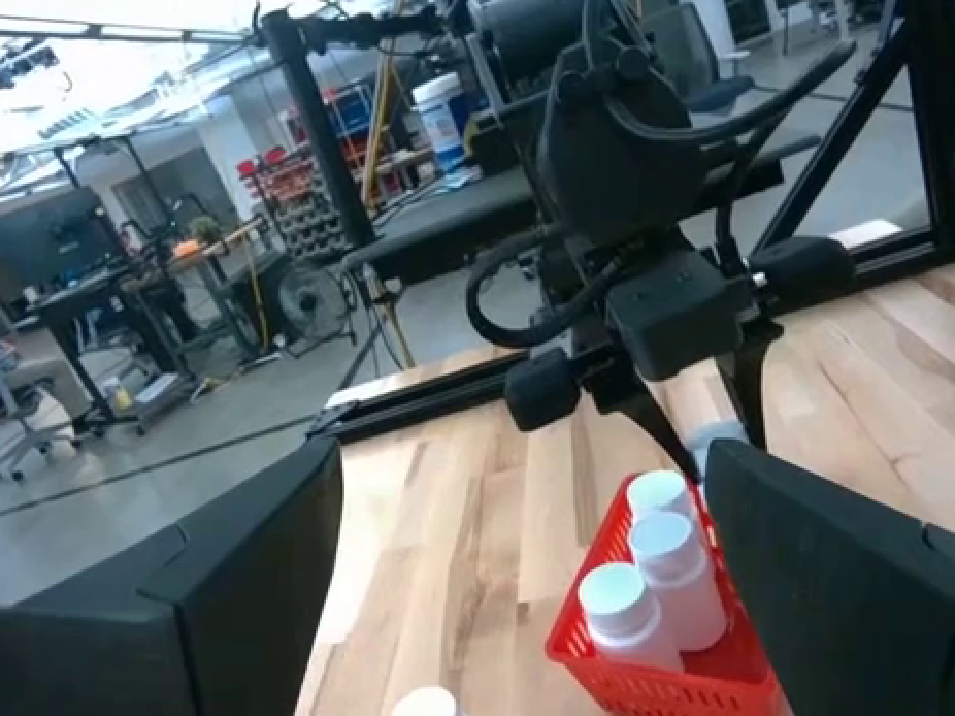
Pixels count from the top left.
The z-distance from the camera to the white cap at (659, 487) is 15.8 inches.
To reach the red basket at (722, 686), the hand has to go right.
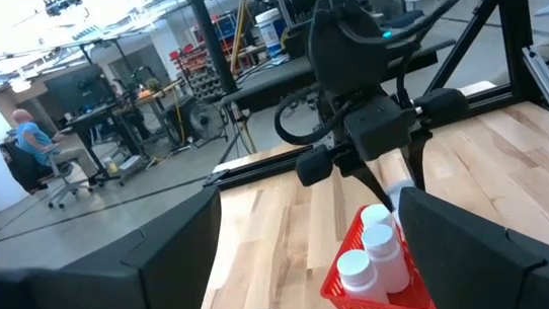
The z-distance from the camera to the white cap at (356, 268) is 13.1 inches.
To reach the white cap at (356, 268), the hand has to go right.
